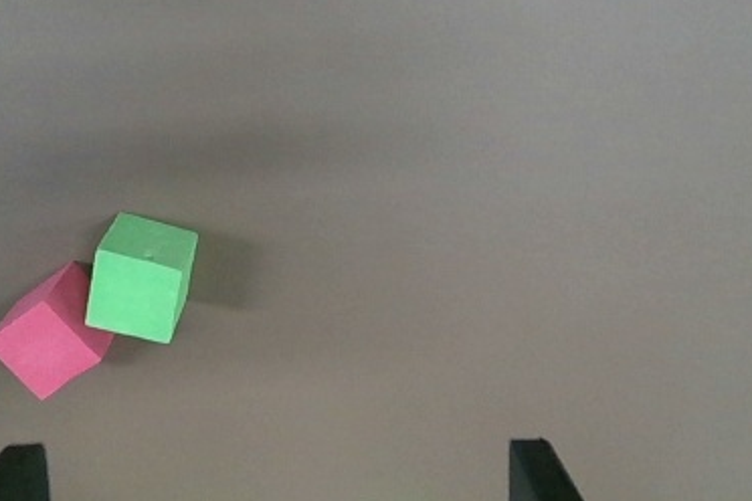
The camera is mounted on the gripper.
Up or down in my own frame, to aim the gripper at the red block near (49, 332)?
down

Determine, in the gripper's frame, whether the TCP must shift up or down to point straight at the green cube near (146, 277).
down

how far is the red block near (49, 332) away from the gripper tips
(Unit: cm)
41.9

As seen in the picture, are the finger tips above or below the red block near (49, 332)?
below

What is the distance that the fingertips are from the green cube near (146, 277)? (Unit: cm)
37.4

